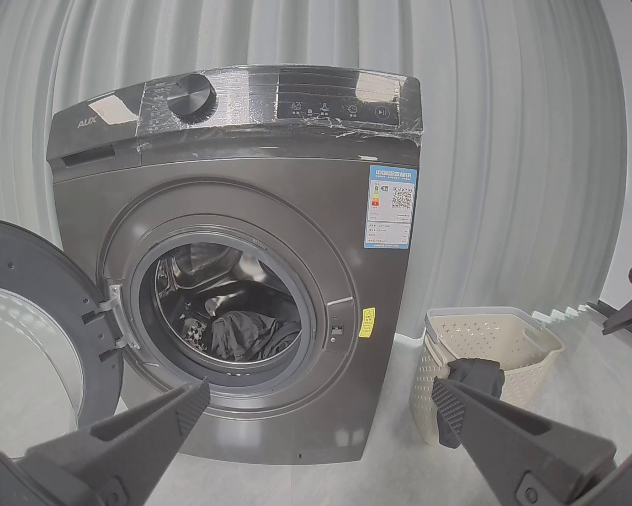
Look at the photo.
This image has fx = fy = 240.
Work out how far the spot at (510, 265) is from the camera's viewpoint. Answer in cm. Approx. 100.4 centimetres.
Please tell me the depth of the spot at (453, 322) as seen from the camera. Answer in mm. Approx. 669 millimetres.
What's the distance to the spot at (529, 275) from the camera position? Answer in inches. Approx. 40.5 inches.
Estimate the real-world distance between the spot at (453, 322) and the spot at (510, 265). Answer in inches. Approx. 26.4 inches.
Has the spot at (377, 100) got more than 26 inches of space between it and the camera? Nope.
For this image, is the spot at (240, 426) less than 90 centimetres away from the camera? Yep.
